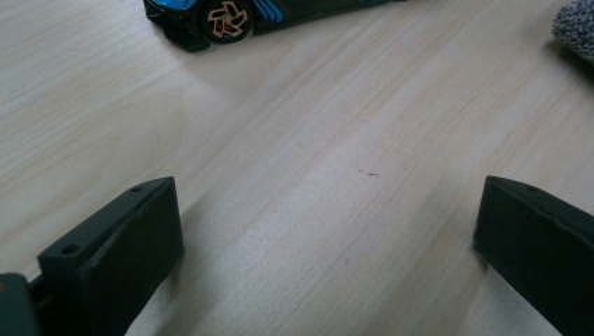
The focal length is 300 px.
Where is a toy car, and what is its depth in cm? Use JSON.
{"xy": [199, 23], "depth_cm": 12.8}
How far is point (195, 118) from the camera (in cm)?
11.8
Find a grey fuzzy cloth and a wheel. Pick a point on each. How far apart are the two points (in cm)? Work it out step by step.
Grey fuzzy cloth: at (575, 21), depth ≈ 12.2 cm
Wheel: at (226, 14), depth ≈ 12.9 cm
Gap in the image plane ≈ 14.3 cm
Depth gap = 12.9 − 12.2 = 0.7 cm
Total distance = √(gap in the image plane² + depth gap²) = √(14.3² + 0.7²) = 14.3 cm
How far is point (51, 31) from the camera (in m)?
0.14
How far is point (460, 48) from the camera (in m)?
0.14
